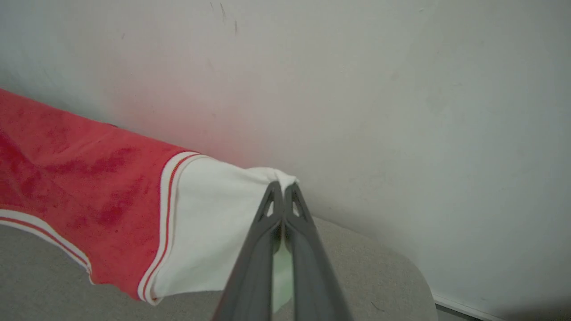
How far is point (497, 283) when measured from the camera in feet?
1.624

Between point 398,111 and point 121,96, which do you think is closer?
point 398,111

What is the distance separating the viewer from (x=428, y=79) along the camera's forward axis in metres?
0.244

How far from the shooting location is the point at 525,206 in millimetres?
324

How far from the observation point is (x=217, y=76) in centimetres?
31.3

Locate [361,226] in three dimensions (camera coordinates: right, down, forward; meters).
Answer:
(0.167, 0.146, 0.479)

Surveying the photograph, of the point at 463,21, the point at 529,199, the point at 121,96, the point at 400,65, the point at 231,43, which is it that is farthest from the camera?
the point at 121,96

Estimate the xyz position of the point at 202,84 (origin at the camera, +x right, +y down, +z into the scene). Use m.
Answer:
(-0.124, -0.112, 0.330)

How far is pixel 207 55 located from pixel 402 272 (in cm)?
44.7

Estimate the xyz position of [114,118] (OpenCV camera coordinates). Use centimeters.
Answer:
(-34.4, -8.3, 43.9)

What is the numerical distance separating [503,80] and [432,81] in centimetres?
6.9

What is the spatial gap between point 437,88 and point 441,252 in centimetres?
39.5

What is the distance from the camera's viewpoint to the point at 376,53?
0.789 ft

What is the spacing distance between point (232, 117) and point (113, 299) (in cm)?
26.9

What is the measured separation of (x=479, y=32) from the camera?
0.201 m

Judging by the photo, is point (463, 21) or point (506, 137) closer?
point (463, 21)

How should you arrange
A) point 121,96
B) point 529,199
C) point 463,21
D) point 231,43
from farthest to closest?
point 121,96 > point 529,199 > point 231,43 > point 463,21

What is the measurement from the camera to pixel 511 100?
9.18 inches

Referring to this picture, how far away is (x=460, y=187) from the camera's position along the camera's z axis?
0.336 metres

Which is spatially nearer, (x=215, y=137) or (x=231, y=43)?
(x=231, y=43)

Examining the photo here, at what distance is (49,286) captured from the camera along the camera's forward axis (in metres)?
0.205

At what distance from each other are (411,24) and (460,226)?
14.72 inches

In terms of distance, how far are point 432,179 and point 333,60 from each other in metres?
0.244
